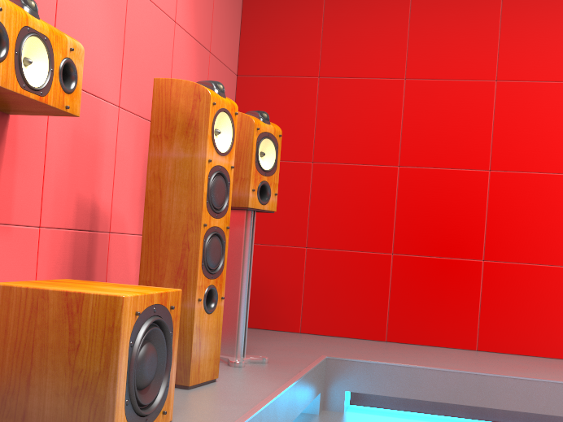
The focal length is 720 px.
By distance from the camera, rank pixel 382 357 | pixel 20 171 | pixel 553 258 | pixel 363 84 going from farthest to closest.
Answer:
1. pixel 363 84
2. pixel 553 258
3. pixel 382 357
4. pixel 20 171

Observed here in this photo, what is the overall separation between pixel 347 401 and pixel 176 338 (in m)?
1.69

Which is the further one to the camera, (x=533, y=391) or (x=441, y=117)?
(x=441, y=117)

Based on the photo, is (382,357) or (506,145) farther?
(506,145)

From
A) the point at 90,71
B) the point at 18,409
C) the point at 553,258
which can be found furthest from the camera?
the point at 553,258

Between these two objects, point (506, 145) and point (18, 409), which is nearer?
point (18, 409)

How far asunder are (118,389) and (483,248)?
2.80 metres

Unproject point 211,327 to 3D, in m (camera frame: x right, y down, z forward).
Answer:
(-0.24, 0.40, 2.49)

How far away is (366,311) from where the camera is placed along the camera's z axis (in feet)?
13.4

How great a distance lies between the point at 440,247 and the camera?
13.2 ft

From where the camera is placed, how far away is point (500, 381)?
3150 mm

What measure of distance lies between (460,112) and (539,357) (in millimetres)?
1414

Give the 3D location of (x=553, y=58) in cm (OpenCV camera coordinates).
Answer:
(148, -83, 396)

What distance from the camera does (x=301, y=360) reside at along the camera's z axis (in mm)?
3162

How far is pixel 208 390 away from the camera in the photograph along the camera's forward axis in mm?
2377

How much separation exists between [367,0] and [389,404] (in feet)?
7.49

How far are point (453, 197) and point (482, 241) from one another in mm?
288

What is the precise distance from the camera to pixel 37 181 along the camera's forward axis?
2.35 metres

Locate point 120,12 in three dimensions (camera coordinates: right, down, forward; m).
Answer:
(-0.63, -0.77, 2.86)

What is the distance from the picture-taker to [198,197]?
240 centimetres

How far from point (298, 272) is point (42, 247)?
2.03 meters

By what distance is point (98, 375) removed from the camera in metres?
1.61

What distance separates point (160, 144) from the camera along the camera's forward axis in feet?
8.11
